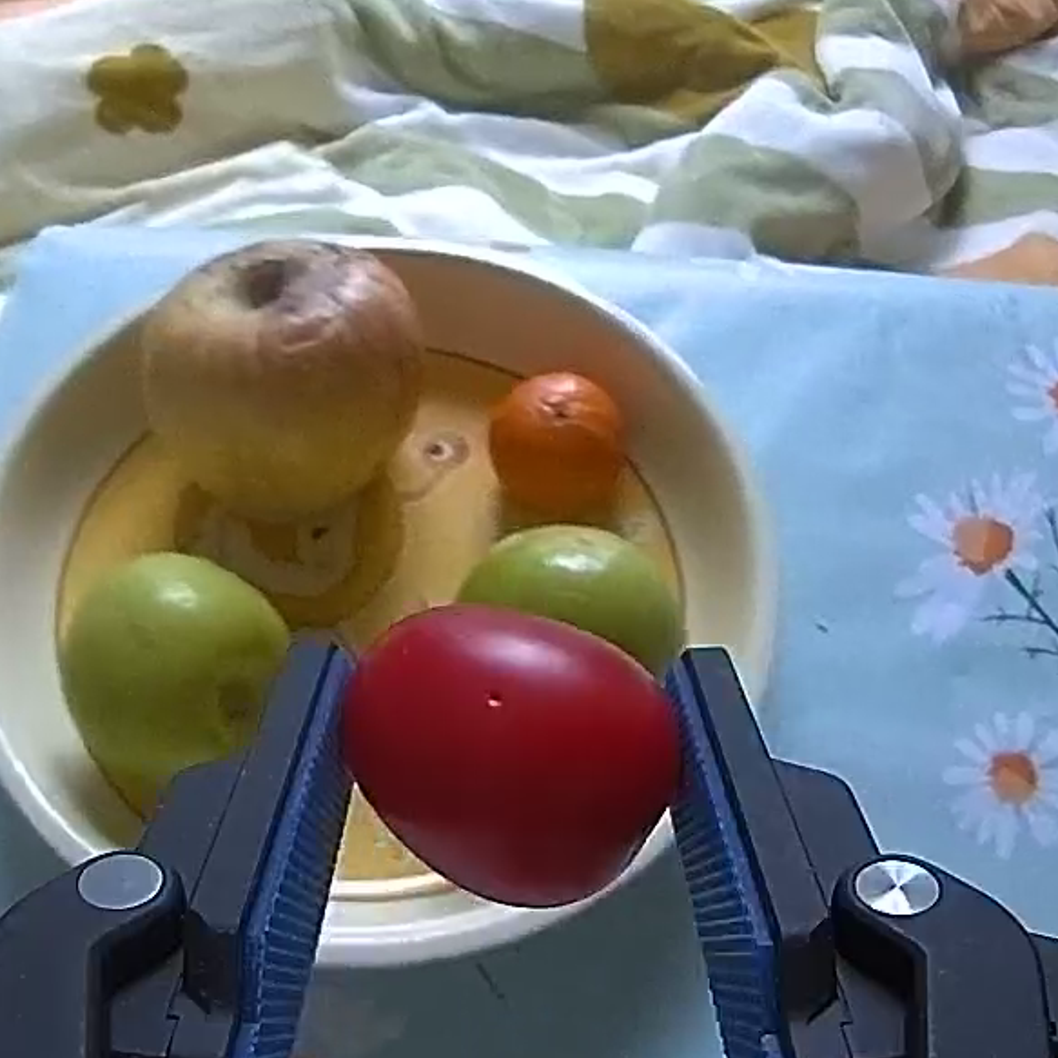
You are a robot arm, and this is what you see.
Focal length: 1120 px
Suppose the yellow apple and the red tomato at <510, 772> traded spots. Would the yellow apple then be nearer the camera than the red tomato at <510, 772>?
Yes
If you moved each item into the custom-cut foam slot meant for the other, which would drop in easily, the red tomato at <510, 772> or the yellow apple?
The red tomato
Suppose the image is rotated so its right edge becomes the top edge. Would the yellow apple be below or above the small tangerine at <556, 440>?
Below
If a lidar swept both from the same distance, which of the yellow apple or the red tomato at <510, 772> would it hit with fewer beams?
The red tomato
If paint floods the photo upward from the bottom, does the yellow apple stay clear of it longer than the red tomato at <510, 772>?
Yes
Dragging a cursor across the photo from the right edge to the left edge, which would it pass first, the red tomato at <510, 772> or the yellow apple?
The red tomato
